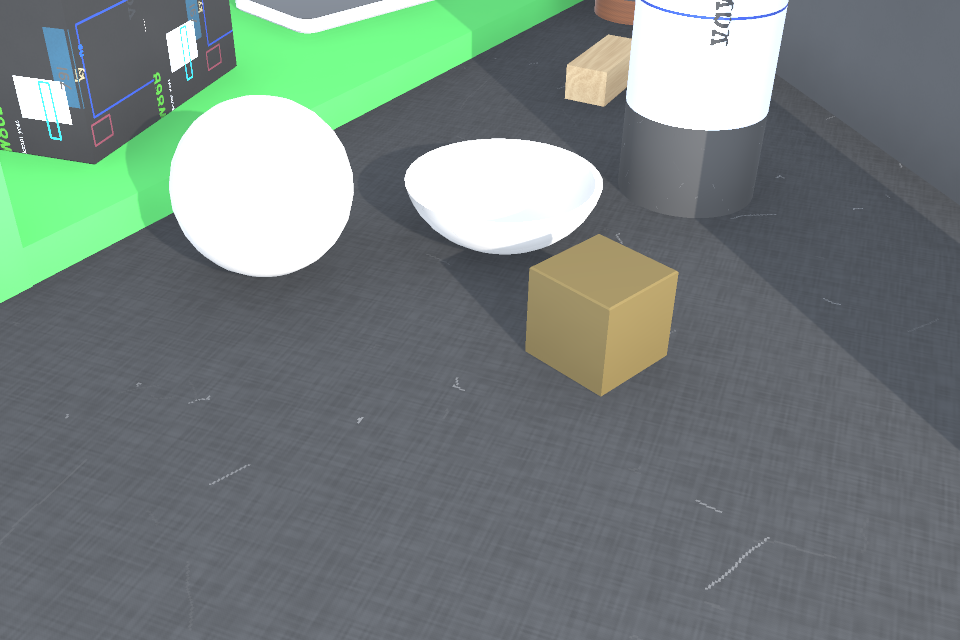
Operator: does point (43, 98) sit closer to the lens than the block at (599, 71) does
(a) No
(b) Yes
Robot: b
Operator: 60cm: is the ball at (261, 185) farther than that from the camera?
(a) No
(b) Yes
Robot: a
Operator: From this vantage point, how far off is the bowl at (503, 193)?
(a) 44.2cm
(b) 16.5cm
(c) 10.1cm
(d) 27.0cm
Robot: a
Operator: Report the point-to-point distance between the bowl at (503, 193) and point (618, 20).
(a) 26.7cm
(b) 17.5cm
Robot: a
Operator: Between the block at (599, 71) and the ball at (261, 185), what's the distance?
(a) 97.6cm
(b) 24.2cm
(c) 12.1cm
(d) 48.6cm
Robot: b
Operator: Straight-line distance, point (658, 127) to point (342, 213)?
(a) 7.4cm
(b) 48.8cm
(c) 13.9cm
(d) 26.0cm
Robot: c
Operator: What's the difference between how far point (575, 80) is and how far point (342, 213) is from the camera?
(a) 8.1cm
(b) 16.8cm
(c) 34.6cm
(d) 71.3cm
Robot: b
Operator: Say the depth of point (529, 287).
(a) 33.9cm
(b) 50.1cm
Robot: a
